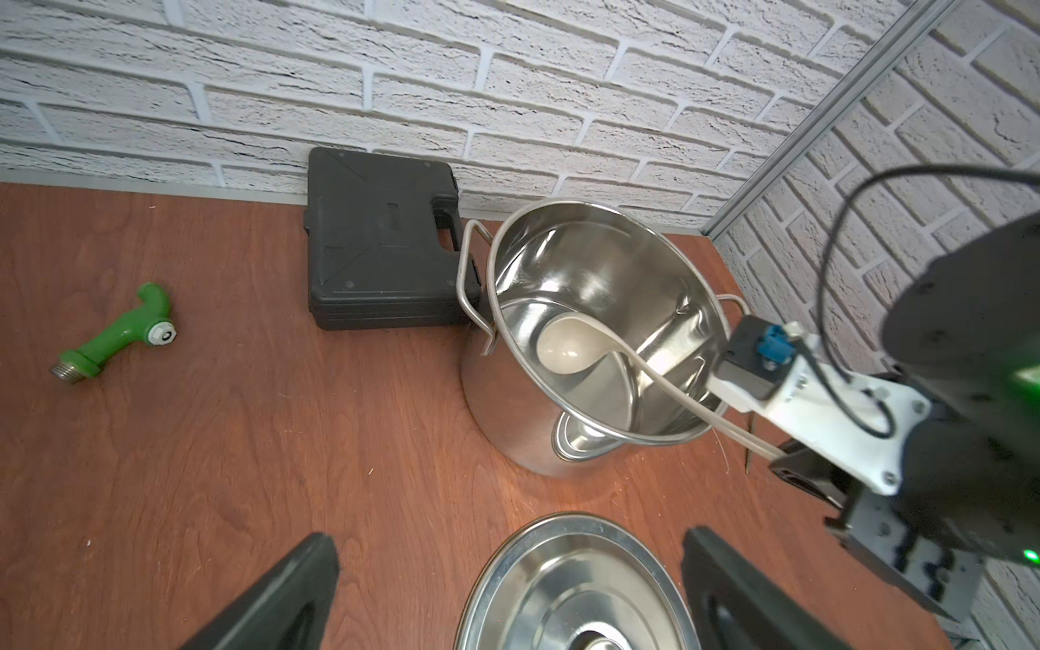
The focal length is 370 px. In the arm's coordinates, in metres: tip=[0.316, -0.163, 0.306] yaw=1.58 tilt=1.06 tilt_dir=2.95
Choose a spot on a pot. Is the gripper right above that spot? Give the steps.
Pot: pixel (572, 258)
Going straight down, the gripper lands at: (402, 569)
Gap right in the image ≈ 0.148 m
Gap up in the image ≈ 0.309 m
Image right, in the arm's axes = (cos(yaw), sin(yaw)) = (cos(1.58), sin(1.58)) = (-0.009, 1.000)
Image up, in the arm's axes = (-sin(yaw), cos(yaw)) = (-1.000, -0.009)
Move = gap right × image right + gap up × image up = 0.148 × (-0.009, 1.000) + 0.309 × (-1.000, -0.009) = (-0.310, 0.145) m
Goal = tip + move = (0.316, -0.163) + (-0.310, 0.145) = (0.006, -0.018) m
Length of the move = √((-0.310)² + 0.145²) = 0.342 m
Lined up (within 0.02 m)? 0.342 ≥ 0.02, so no
